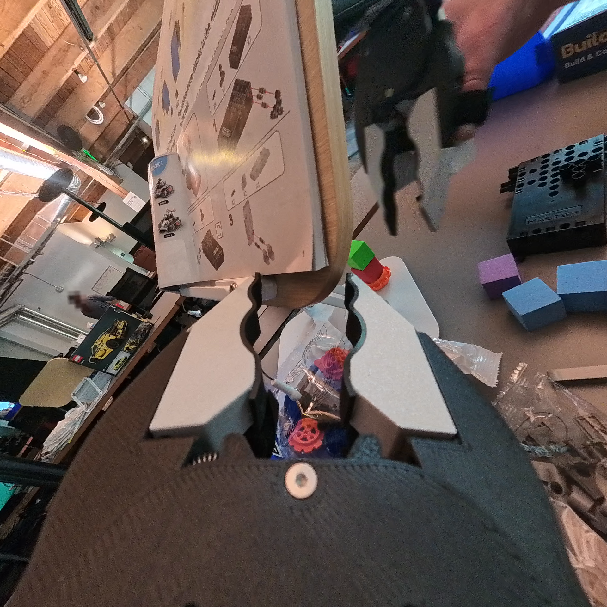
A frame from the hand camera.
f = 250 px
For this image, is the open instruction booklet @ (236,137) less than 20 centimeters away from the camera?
yes
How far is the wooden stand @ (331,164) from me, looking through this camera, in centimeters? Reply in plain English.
The wooden stand @ (331,164) lies at roughly 10.0 centimeters from the camera.
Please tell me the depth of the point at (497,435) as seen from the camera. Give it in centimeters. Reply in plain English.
The estimated depth of the point at (497,435) from the camera is 6.0 centimeters.
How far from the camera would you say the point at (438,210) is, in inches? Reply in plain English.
Looking through the camera, the point at (438,210) is about 8.4 inches away.
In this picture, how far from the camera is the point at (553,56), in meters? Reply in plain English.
Looking through the camera, the point at (553,56) is about 0.298 meters away.
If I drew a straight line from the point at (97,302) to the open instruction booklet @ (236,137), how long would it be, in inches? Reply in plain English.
Straight-line distance, the point at (97,302) to the open instruction booklet @ (236,137): 211.5 inches.
